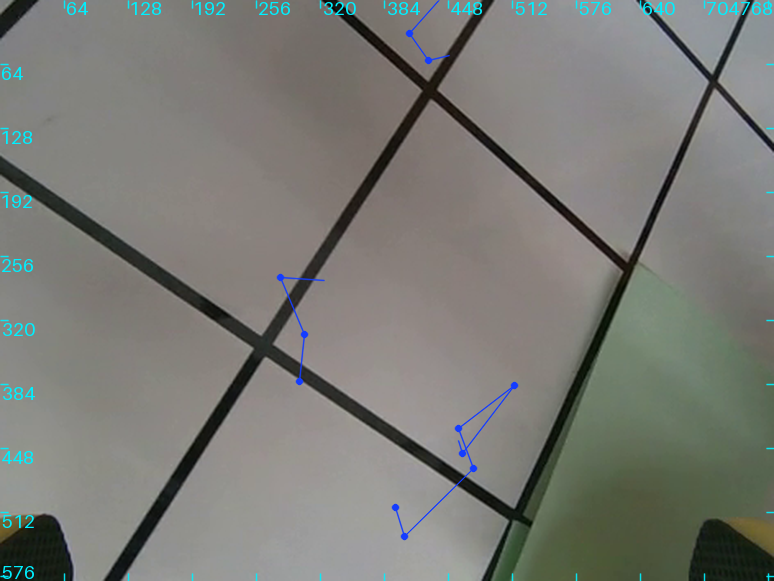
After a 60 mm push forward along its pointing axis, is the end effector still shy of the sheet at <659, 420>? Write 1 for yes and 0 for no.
1
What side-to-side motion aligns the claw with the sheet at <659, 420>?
right by 105 mm
